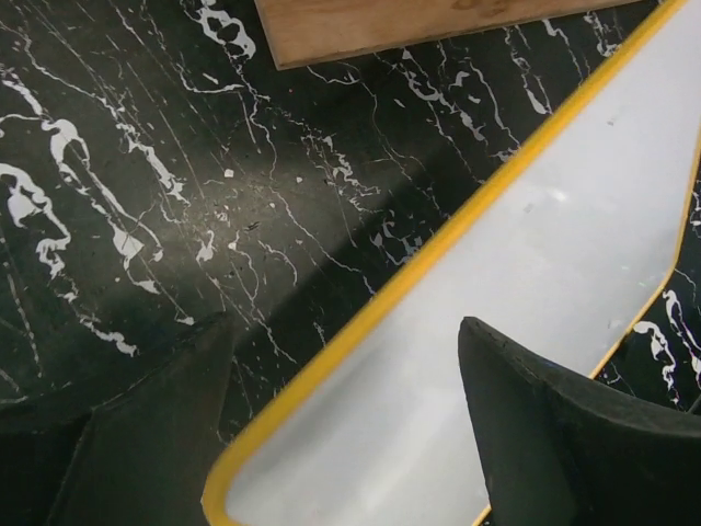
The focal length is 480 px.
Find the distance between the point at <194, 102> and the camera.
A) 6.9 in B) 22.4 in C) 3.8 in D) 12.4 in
D
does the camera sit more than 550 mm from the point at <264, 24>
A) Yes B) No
B
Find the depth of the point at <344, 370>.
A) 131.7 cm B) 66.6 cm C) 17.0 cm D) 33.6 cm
C
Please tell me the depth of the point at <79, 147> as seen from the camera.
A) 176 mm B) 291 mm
B
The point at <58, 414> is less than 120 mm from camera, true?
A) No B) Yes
B
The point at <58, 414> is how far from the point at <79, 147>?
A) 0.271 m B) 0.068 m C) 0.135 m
A
